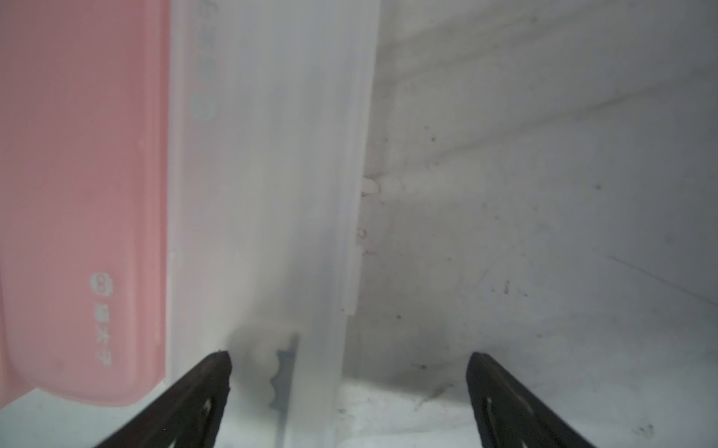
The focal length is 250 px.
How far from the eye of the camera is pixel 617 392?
0.101 metres

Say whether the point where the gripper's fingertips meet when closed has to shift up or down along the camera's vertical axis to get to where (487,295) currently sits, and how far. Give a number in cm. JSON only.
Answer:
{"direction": "up", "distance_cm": 2.3}

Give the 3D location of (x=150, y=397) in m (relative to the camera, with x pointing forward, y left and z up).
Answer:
(0.128, 0.102, -0.083)

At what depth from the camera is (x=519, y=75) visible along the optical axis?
92 millimetres

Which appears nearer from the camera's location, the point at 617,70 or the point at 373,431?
the point at 617,70

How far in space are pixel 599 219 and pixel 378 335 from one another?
3.77 inches

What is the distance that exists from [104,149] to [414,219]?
4.92 inches

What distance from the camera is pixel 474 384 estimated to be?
9.6cm

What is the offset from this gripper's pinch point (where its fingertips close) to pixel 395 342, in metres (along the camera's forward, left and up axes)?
(0.015, -0.019, 0.002)

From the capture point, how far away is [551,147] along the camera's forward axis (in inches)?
3.69

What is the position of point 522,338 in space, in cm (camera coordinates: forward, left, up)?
(10.3, -7.1, -4.4)

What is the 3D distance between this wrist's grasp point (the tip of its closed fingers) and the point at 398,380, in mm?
30

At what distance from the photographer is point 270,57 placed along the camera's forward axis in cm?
9.9

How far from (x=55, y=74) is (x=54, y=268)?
7.3 centimetres

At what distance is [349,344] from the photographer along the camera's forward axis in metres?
0.112

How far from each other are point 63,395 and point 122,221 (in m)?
0.085

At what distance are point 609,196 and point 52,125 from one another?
0.215 metres

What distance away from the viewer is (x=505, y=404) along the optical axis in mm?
78

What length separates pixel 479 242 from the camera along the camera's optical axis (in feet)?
0.330

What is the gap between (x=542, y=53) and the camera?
9.1cm

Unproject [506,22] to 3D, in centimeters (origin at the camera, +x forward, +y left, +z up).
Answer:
(9.1, -5.6, 6.8)

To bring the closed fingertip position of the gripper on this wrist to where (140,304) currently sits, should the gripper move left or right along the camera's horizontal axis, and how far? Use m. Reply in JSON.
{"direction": "left", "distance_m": 0.089}

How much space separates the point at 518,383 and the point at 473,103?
0.091 metres
